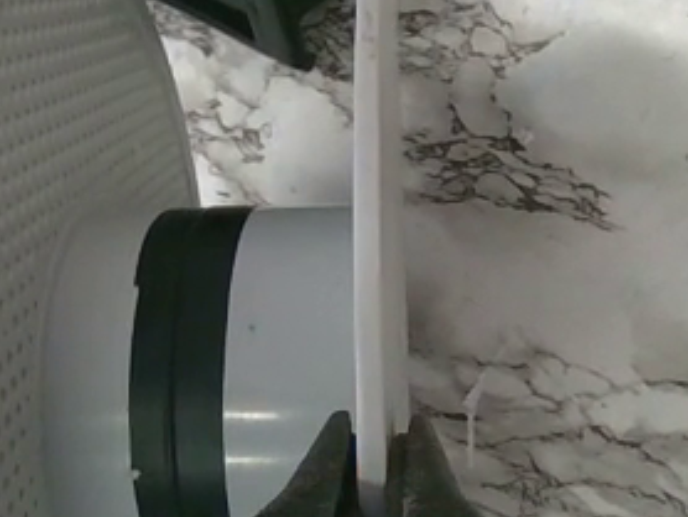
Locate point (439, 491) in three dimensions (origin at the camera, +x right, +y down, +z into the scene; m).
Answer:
(0.011, 0.026, 0.108)

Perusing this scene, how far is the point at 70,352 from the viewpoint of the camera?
0.575ft

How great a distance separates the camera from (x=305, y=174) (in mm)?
329

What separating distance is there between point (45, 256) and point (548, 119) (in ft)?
0.531

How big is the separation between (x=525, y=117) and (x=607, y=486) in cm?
11.3

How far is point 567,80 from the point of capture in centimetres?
28.2

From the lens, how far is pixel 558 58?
283 millimetres

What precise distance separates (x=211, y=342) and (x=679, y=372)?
0.155 meters

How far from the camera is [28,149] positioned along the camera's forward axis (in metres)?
0.171

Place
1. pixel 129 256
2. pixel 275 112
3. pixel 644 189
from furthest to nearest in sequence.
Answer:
pixel 275 112 > pixel 644 189 > pixel 129 256

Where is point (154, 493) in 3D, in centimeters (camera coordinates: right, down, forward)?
(-3.3, 4.2, 17.4)

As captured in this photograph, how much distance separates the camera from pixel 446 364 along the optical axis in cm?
30.7

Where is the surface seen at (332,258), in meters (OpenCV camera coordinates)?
(-0.002, 0.000, 0.175)

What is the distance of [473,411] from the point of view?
303mm

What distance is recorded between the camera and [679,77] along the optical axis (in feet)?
0.872

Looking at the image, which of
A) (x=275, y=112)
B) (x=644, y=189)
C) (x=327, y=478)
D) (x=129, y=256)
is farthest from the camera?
(x=275, y=112)

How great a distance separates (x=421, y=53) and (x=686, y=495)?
0.156 metres

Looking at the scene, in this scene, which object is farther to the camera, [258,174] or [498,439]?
[258,174]

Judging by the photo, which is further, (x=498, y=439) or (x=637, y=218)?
(x=498, y=439)

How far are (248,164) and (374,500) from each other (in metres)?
0.241

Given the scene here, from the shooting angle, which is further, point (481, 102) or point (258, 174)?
point (258, 174)

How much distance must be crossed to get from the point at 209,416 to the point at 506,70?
0.538 ft

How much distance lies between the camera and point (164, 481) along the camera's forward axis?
0.173 m
